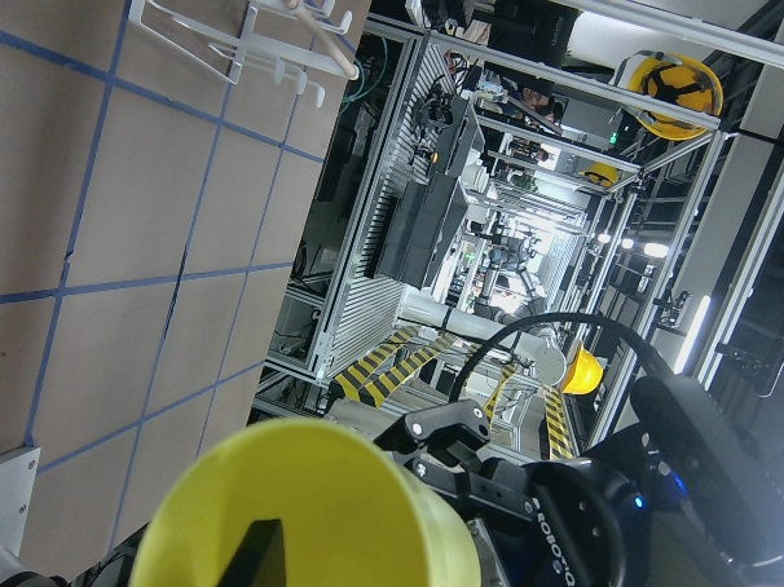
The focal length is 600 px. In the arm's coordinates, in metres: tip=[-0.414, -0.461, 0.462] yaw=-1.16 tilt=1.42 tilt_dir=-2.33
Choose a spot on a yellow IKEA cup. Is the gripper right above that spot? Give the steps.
Yellow IKEA cup: pixel (378, 550)
Spot straight below the gripper: left of the image
Error right in the image ≈ -0.012 m, ignoring height (the point only appears right of the landing spot because of the viewpoint)
Error up in the image ≈ 0.007 m
Image right, in the arm's axes = (cos(yaw), sin(yaw)) = (cos(-1.16), sin(-1.16)) = (0.399, -0.917)
Image up, in the arm's axes = (-sin(yaw), cos(yaw)) = (0.917, 0.399)
Move = error right × image right + error up × image up = -0.012 × (0.399, -0.917) + 0.007 × (0.917, 0.399) = (0.002, 0.014) m
New position = tip + move = (-0.414, -0.461) + (0.002, 0.014) = (-0.412, -0.447) m
Length of the move = √(0.002² + 0.014²) = 0.014 m
Lined up (within 0.02 m)? 0.014 < 0.02, so yes
